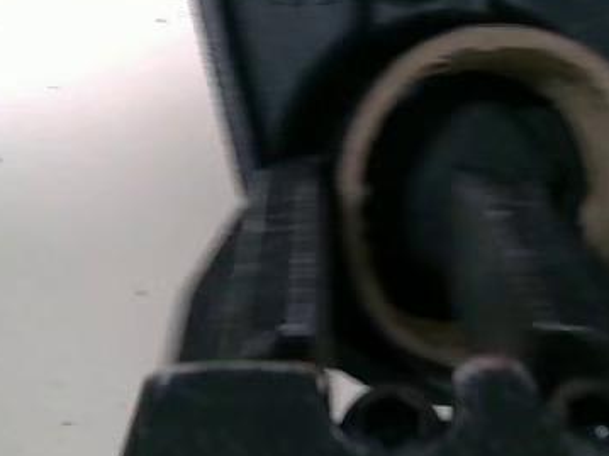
Along the camera's viewing axis, the point at (329, 141) is 11.1 centimeters out.
Relative to the camera, the point at (587, 165) sits at a depth of 11.1 centimeters.
The distance of the point at (309, 183) from the point at (329, 141) is about 1.3 centimeters.
Comparing the point at (39, 397) with the point at (331, 160), the object at greater depth is the point at (39, 397).
The point at (502, 231) lies at a distance from the point at (587, 165) of about 3.0 centimeters.
A string stretched from the point at (377, 312) to the point at (331, 160) would measure 2.6 centimeters.
